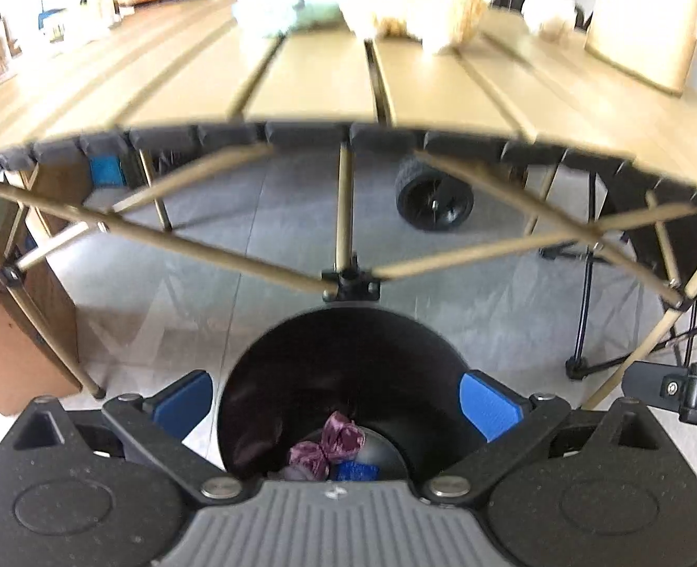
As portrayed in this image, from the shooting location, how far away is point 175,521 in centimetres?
4.8

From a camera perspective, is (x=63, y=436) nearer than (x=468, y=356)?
Yes

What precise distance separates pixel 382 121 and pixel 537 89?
0.399ft

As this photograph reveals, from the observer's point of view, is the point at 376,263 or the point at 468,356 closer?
the point at 468,356

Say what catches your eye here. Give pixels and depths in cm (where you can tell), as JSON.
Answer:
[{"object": "blue scrap", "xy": [353, 472], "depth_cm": 48.7}, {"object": "wheel", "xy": [434, 200], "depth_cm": 78.1}, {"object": "black trash bin", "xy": [340, 346], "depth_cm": 39.6}, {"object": "beige container", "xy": [648, 32]}, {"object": "folding slat table", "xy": [313, 85], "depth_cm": 16.3}]

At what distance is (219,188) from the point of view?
0.95 meters

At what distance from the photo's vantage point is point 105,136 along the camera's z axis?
5.47 inches

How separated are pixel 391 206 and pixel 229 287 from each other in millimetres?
422

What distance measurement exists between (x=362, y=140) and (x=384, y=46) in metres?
0.13

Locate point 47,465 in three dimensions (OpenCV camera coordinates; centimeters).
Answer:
(-5.7, 3.5, 5.1)

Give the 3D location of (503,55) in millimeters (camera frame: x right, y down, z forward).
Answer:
(119, -172, 243)

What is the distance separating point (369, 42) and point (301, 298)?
53.5 cm

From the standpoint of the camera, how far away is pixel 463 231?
0.86m

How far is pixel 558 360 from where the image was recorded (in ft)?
2.11

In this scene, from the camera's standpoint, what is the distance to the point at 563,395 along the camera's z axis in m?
0.59

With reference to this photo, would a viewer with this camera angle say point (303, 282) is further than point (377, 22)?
Yes

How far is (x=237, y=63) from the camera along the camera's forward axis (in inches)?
7.56

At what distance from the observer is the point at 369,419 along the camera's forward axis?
1.741 feet
